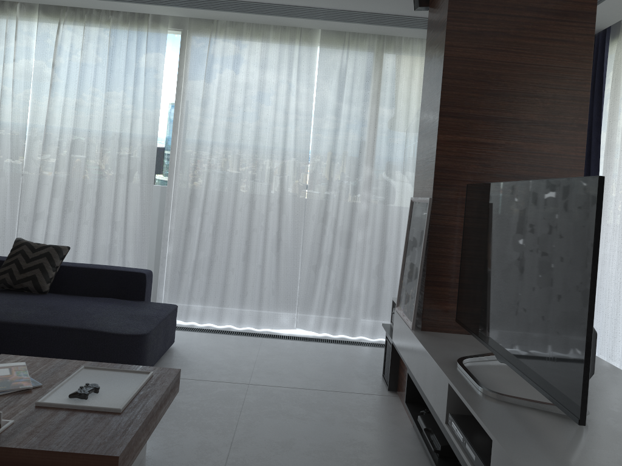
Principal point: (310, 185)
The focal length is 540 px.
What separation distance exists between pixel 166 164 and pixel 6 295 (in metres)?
1.63

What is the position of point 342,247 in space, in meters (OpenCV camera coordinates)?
(0.27, 0.52, 4.52)

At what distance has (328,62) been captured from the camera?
453cm

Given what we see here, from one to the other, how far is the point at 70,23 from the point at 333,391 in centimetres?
368

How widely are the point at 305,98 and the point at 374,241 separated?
134cm

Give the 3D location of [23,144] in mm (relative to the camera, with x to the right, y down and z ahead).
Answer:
(-2429, -347, 4530)

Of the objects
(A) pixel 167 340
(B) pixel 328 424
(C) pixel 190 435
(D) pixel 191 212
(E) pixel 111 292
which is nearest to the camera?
(C) pixel 190 435

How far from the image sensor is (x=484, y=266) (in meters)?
2.38

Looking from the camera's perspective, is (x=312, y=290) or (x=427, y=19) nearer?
(x=427, y=19)

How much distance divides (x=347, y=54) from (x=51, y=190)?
2.73 metres

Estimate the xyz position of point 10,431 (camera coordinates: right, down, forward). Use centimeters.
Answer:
(-94, 78, 169)

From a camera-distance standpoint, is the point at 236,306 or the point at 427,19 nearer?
the point at 427,19

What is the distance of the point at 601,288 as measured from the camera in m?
3.84

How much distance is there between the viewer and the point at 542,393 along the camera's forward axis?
172 cm

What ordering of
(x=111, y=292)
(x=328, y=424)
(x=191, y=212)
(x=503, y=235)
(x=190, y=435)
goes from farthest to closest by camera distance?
(x=191, y=212) > (x=111, y=292) > (x=328, y=424) > (x=190, y=435) > (x=503, y=235)

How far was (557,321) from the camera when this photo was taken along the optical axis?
5.50 feet

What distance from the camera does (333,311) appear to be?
4506mm

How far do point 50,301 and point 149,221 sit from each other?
122cm

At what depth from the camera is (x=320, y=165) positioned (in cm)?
454

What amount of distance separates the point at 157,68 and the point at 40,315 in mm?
2259

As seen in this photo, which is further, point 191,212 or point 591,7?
point 191,212

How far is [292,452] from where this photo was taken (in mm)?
2417

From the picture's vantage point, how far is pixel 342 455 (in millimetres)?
2434
